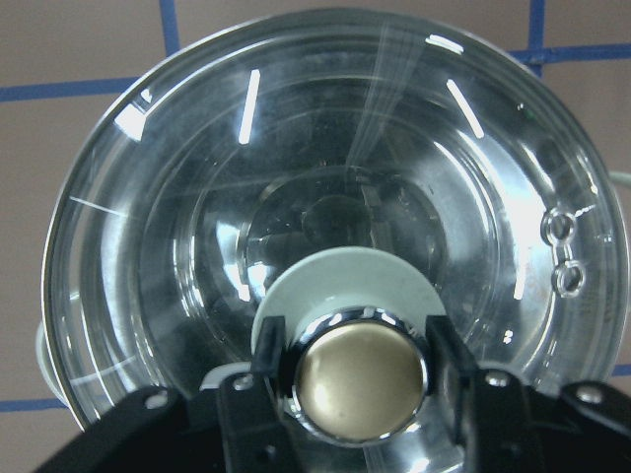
Prompt: Does the surface at (12, 202) lie beyond 20 cm of the camera?
Response: yep

Prompt: Find the depth of the surface at (290, 37).
Response: approx. 19.6 cm

Prompt: What's the 3D distance the surface at (461, 179) to the surface at (2, 216)?
Response: approx. 31.5 cm

Prompt: Distance of the surface at (461, 179) from the lens?
Response: approx. 24.9 cm

Prompt: Is the surface at (2, 216) nearer the camera than the surface at (154, 162), or is it the reverse?
Response: the surface at (154, 162)

Prompt: How far is the surface at (121, 268) from me, looking through this camera?
Response: approx. 21.7 cm

Prompt: Give me the range from the camera to the surface at (47, 277).
Response: approx. 19.7 cm

